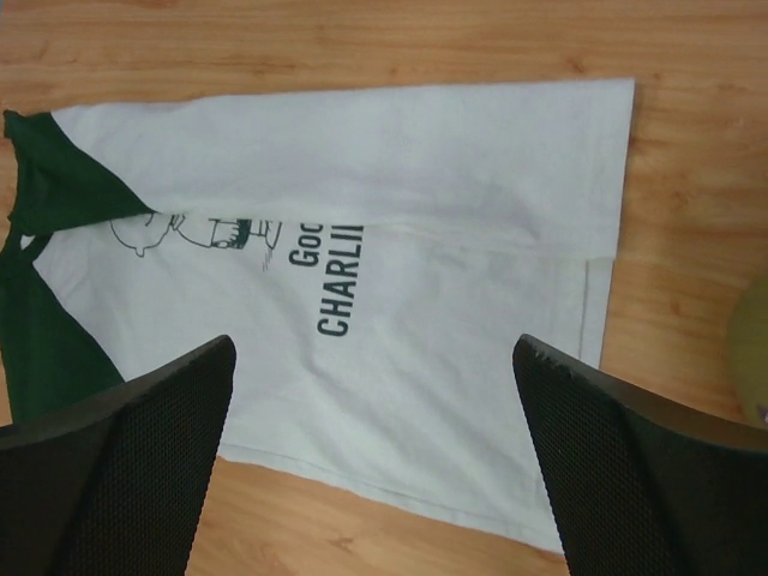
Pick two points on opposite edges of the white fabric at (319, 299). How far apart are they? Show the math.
Actual span ≈ 33.7 cm
Edge pixels: (296, 473), (347, 93)
Span in the image = √((347 − 296)² + (473 − 93)²) = 383 px
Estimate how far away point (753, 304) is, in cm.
29.5
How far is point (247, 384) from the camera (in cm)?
42.0
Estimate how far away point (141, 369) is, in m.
0.47
